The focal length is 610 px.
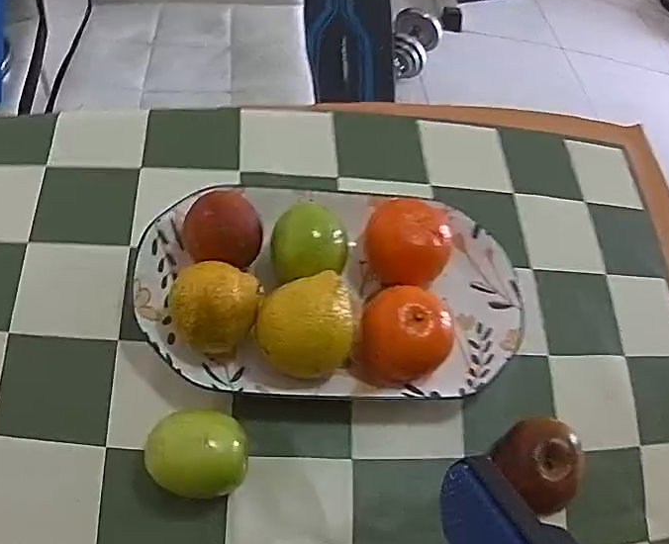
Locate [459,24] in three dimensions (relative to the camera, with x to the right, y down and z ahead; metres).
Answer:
(0.430, -0.777, 1.809)

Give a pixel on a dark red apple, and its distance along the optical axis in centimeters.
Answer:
(223, 226), 38.7 centimeters

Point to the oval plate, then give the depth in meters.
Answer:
(493,324), 0.436 meters

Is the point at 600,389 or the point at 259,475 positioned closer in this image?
the point at 259,475

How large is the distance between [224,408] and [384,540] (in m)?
0.138

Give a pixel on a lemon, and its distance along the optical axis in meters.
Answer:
(213, 307), 0.355 meters

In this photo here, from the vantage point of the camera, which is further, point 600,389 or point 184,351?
point 600,389

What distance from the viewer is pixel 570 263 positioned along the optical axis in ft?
1.639

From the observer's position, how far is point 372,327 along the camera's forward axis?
38.5 centimetres

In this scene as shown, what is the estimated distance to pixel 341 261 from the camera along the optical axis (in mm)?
410

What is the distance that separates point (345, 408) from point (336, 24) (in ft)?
4.312

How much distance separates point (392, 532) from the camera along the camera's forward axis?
0.368 metres

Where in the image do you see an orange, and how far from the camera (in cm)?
[406, 240], 41.3 cm

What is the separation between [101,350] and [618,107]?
1897 mm

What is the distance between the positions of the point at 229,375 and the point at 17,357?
0.489ft

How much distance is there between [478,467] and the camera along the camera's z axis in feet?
0.357

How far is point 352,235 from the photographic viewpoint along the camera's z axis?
0.456m

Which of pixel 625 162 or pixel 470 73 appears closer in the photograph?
pixel 625 162

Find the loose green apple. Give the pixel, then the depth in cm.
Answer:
[196, 453], 32.0 cm

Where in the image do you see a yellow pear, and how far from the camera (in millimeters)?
[307,324], 357 millimeters

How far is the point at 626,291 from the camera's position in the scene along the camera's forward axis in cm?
49.9

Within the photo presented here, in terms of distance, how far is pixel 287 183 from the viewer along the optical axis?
485mm

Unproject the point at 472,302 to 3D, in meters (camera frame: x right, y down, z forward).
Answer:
(0.105, 0.022, 0.450)
